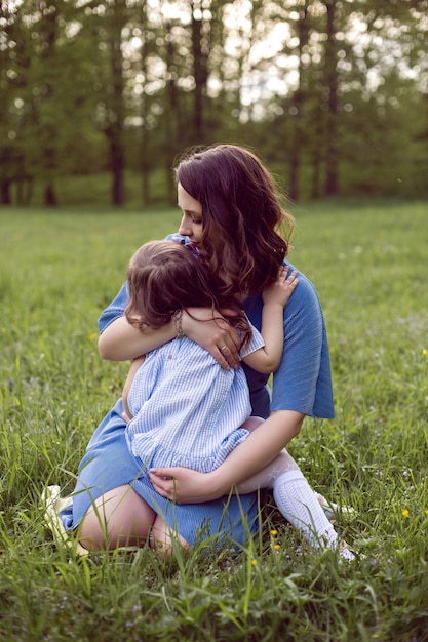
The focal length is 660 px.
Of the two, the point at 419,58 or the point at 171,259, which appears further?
the point at 419,58

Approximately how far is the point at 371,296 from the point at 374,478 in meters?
4.00

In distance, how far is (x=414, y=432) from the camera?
2.98 metres

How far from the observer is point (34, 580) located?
188 centimetres

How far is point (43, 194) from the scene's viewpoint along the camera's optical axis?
32438 mm

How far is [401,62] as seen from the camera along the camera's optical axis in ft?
78.4

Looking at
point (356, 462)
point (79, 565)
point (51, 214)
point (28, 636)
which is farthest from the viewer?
point (51, 214)

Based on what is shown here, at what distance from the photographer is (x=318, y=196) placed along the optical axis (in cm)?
2891

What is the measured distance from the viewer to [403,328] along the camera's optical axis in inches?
197

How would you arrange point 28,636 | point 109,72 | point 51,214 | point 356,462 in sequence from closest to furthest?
point 28,636 < point 356,462 < point 51,214 < point 109,72

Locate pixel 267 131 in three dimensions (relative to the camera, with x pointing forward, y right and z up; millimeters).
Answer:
(27422, 2208, 7835)

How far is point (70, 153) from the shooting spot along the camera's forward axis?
28.6 metres

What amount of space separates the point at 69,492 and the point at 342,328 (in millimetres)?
3020

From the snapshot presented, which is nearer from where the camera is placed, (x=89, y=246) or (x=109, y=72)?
(x=89, y=246)

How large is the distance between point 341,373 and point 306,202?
20260 mm

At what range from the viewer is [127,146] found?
2908cm

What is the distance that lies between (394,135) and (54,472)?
2491 cm

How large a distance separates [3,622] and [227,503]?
2.33 feet

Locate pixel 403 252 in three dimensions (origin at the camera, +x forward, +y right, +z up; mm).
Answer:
(8617, 2469, 887)

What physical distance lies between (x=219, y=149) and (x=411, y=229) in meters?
10.3

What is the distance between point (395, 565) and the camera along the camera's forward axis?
1932 millimetres

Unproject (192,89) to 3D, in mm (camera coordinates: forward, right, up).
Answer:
(26297, -855, 9183)

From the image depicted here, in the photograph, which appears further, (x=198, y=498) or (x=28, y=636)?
(x=198, y=498)
